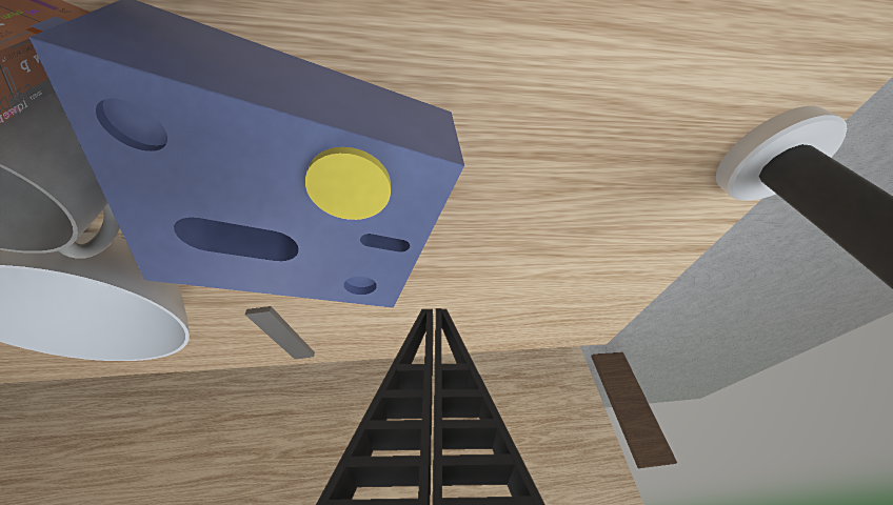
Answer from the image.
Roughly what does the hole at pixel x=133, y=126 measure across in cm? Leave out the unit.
3

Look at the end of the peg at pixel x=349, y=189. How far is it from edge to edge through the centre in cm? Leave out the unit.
5

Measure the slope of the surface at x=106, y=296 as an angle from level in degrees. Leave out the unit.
59

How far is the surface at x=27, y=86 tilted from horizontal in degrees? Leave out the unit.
90

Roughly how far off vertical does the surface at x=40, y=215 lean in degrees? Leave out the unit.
1

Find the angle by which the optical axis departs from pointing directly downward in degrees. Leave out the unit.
49

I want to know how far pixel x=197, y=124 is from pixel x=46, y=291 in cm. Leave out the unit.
32

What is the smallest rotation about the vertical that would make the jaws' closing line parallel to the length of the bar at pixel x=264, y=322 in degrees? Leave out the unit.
86

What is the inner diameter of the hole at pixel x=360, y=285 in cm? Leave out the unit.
3

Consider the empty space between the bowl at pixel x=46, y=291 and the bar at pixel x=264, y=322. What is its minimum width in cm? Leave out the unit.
7

